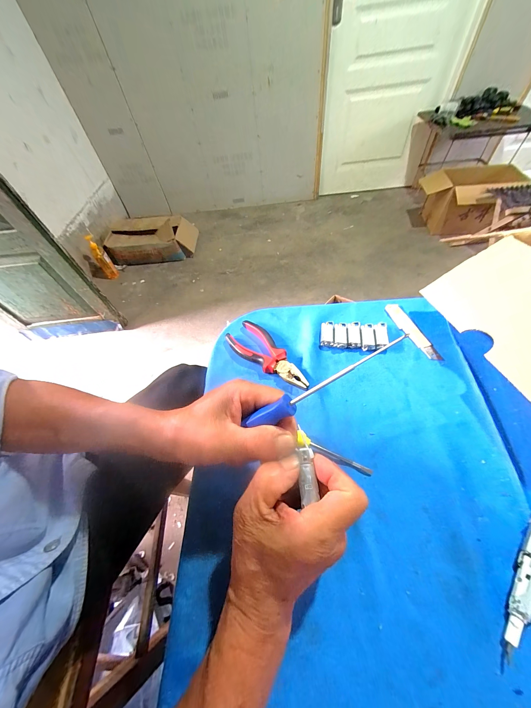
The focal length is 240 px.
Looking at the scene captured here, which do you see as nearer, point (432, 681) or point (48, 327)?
point (432, 681)

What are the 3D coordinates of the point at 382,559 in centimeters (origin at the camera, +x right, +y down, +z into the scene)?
(11.5, 20.0, 23.4)

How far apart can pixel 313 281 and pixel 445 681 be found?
1387 mm

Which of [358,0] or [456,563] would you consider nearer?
[456,563]

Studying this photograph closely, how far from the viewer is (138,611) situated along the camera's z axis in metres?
0.656

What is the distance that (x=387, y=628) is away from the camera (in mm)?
208

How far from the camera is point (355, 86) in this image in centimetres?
142.0

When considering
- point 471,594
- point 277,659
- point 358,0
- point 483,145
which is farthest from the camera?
point 483,145

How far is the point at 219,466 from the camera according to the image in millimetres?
284

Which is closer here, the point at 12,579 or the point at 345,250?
the point at 12,579

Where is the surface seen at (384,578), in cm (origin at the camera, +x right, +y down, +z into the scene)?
(11.2, 21.2, 22.7)

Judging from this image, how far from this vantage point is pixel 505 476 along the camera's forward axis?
10.31 inches

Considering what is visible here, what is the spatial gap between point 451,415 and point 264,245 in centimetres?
162.8

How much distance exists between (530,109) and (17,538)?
285.5cm

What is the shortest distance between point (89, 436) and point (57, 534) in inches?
5.91

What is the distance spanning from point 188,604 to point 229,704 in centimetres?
9.1

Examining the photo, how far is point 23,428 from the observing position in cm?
25.0

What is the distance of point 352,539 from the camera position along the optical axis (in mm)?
244

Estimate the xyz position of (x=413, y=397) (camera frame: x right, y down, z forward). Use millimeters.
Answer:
(199, 58, 323)

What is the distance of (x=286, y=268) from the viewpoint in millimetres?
1529

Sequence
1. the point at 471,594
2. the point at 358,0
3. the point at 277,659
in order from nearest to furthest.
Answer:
the point at 277,659, the point at 471,594, the point at 358,0

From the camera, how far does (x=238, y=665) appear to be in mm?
163

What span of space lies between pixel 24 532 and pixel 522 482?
21.15 inches
